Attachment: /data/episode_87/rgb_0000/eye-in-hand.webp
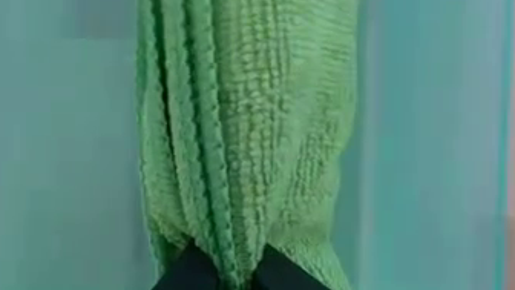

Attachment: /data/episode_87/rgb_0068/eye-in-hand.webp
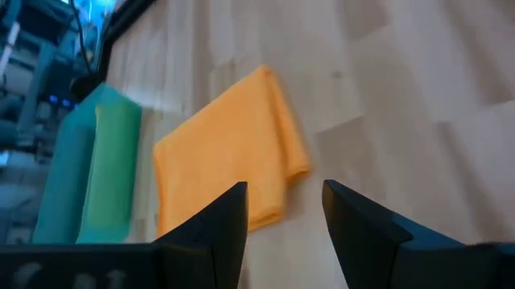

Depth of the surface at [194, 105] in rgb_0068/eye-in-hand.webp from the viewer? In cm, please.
36.6
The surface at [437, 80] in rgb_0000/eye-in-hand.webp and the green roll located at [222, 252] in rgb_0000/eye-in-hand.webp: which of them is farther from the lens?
surface at [437, 80] in rgb_0000/eye-in-hand.webp
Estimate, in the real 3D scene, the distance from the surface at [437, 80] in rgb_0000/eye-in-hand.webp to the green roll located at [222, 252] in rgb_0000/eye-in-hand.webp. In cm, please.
10.6
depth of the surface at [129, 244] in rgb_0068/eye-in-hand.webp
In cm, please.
3.6
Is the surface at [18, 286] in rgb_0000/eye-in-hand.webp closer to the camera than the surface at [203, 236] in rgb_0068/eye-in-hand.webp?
nope
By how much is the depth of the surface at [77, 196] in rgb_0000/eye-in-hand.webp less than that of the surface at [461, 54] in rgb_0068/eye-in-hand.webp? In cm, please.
2.8
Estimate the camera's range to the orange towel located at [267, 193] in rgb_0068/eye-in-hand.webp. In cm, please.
22.8
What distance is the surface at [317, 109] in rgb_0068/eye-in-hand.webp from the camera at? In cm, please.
24.2
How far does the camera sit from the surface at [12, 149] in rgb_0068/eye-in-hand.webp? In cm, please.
245.0
